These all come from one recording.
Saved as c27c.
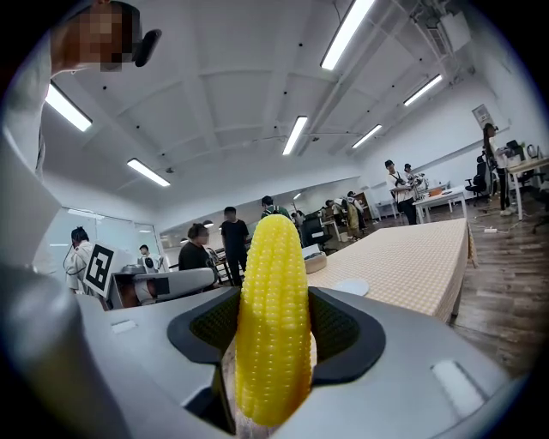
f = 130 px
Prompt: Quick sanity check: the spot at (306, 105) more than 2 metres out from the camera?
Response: yes

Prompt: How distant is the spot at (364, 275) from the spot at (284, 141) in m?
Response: roughly 3.36 metres

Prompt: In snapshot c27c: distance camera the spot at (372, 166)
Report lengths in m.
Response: roughly 4.25 metres

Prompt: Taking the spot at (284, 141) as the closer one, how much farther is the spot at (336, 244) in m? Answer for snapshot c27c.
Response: roughly 0.71 metres

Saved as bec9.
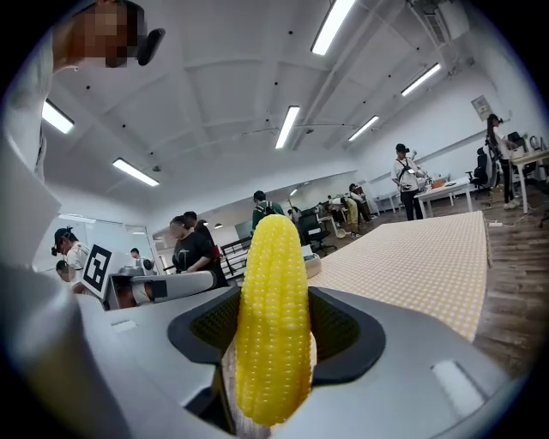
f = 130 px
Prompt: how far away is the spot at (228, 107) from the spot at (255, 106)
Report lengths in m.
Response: roughly 0.62 metres

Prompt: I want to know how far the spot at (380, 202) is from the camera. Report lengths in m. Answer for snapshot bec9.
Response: roughly 4.23 metres

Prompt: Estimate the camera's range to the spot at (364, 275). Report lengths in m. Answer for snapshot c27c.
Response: roughly 0.49 metres

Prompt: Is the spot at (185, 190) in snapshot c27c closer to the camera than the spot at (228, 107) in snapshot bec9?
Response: no

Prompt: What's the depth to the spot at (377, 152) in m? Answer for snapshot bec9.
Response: roughly 3.71 metres

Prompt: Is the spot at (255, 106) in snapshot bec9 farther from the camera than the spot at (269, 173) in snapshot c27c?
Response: no

